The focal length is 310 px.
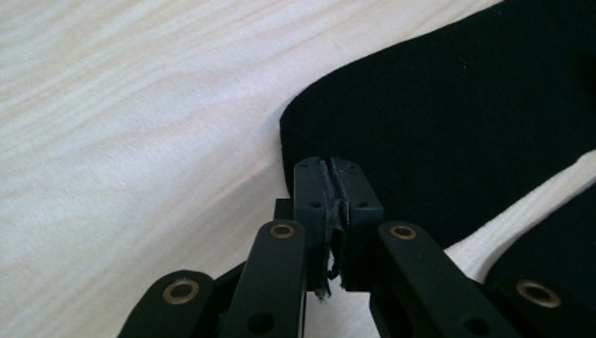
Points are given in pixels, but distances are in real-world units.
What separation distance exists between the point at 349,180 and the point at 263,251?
3.4 cm

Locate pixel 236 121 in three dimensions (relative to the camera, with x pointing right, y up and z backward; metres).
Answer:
(-0.024, 0.018, -0.118)

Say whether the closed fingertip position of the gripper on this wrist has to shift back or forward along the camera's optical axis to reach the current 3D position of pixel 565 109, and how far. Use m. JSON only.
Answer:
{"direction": "forward", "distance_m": 0.024}

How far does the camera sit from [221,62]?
0.122 metres

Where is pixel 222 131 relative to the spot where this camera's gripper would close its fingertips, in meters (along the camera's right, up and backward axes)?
(-0.038, 0.022, -0.002)

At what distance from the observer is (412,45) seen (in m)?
0.139

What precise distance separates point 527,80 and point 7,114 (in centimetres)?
20.8

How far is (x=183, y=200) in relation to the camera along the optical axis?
0.353ft

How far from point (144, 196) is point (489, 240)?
0.437 ft

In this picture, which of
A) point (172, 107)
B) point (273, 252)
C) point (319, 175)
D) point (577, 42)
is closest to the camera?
point (273, 252)

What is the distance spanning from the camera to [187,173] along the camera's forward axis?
0.110 m

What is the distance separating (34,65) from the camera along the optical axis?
10.9 cm

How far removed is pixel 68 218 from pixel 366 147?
0.338 feet

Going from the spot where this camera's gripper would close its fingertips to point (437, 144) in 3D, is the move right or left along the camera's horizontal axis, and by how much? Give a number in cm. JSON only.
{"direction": "right", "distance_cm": 4.3}

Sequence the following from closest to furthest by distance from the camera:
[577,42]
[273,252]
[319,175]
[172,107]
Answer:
1. [273,252]
2. [319,175]
3. [172,107]
4. [577,42]

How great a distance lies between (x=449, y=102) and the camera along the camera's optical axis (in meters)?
0.123

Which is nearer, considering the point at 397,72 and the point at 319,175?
the point at 319,175

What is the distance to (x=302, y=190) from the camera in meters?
0.082

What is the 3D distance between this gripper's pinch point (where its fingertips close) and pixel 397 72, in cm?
5.6

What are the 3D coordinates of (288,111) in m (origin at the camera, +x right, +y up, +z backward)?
(-0.003, 0.021, -0.115)

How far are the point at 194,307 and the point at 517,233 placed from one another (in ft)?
0.439

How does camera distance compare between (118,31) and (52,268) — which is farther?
(118,31)

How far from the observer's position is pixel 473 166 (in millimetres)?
115

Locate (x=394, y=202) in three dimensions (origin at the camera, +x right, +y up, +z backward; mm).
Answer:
(32, -11, -102)

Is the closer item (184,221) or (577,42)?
(184,221)

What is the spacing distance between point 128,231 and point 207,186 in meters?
0.030

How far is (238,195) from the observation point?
0.111 m
